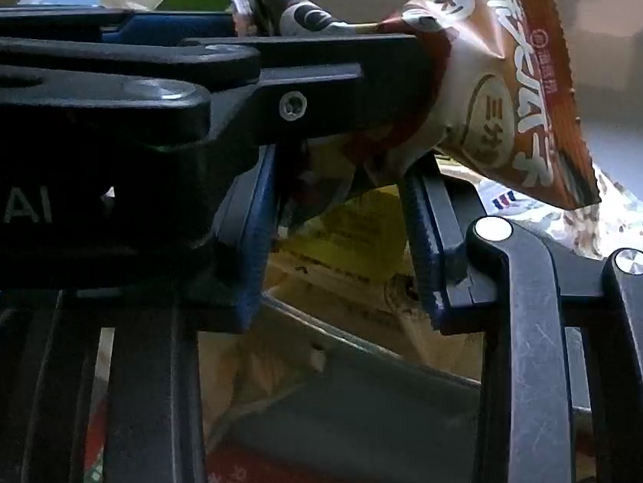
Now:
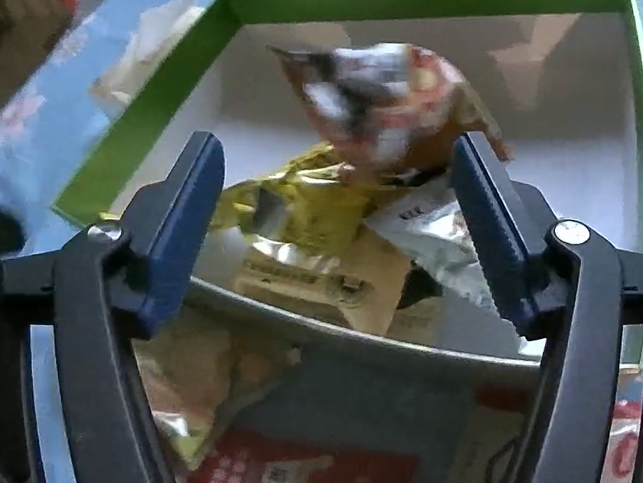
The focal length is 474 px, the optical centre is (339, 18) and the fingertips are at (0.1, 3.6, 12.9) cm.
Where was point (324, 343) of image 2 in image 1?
[351, 353]
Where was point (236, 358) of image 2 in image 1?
[244, 357]
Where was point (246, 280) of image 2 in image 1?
[277, 266]
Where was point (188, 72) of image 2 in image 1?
out of view
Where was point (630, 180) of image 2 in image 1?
out of view
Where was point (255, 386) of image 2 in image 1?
[266, 392]
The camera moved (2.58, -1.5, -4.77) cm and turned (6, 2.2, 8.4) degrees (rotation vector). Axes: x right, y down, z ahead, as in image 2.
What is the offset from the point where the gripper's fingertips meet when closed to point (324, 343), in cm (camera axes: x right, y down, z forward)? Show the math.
In image 1: (351, 353)
Lens distortion: too large to triangulate
Depth ≈ 14.4 cm
Right of the camera ≈ -0.5 cm
Down from the camera ≈ 11.9 cm
Offset = (right, down, depth) - fingertips = (-0.5, 11.9, 14.4) - (0.1, 3.6, 12.9) = (-0.6, 8.3, 1.5) cm
Between the fingers? no
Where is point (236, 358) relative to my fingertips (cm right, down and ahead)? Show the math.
In image 1: (244, 357)
Lens distortion: too large to triangulate
Depth ≈ 16.5 cm
Right of the camera ≈ -4.5 cm
Down from the camera ≈ 14.9 cm
Offset = (right, down, depth) - fingertips = (-4.5, 14.9, 16.5) - (0.1, 3.6, 12.9) = (-4.6, 11.3, 3.6) cm
Between the fingers? no
